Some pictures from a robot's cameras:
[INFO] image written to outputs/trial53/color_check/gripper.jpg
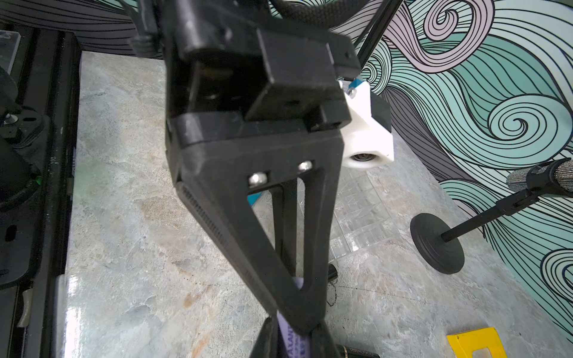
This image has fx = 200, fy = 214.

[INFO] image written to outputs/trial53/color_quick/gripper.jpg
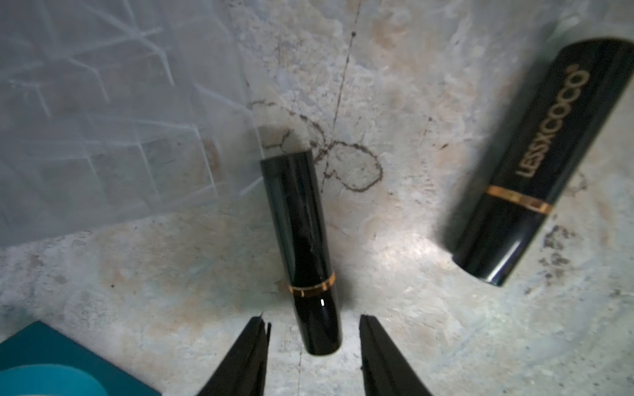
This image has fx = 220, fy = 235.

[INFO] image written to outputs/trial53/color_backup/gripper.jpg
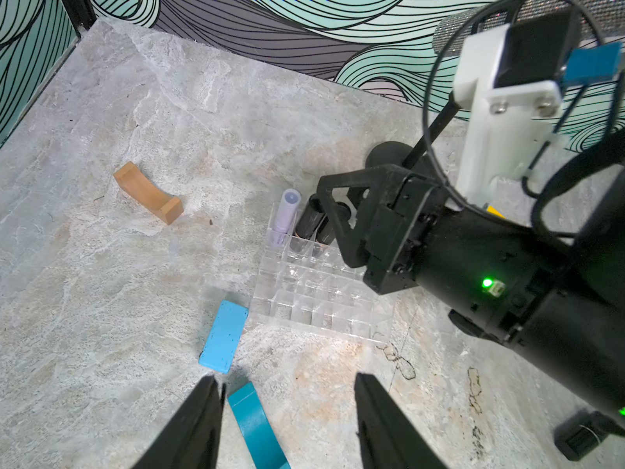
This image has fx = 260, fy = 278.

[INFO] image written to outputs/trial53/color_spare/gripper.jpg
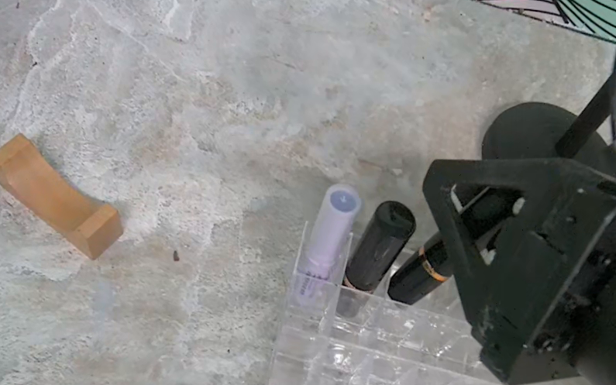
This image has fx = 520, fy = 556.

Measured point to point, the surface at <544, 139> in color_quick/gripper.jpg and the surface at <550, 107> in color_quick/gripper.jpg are 1.0 cm apart.
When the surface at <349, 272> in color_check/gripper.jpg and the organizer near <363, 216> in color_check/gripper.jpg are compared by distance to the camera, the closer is the surface at <349, 272> in color_check/gripper.jpg.
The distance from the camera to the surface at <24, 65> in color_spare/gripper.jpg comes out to 38.0 cm.
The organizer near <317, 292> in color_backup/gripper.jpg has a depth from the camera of 31.0 cm.
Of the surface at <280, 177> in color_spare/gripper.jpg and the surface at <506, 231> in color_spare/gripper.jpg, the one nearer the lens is the surface at <506, 231> in color_spare/gripper.jpg.
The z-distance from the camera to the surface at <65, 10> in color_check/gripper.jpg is 31.2 cm.
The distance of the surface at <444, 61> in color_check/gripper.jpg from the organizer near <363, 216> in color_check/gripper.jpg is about 45.3 cm.
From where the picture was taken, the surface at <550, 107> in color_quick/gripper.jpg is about 7.4 cm away.
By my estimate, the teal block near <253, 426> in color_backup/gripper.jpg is 22.8 cm from the camera.
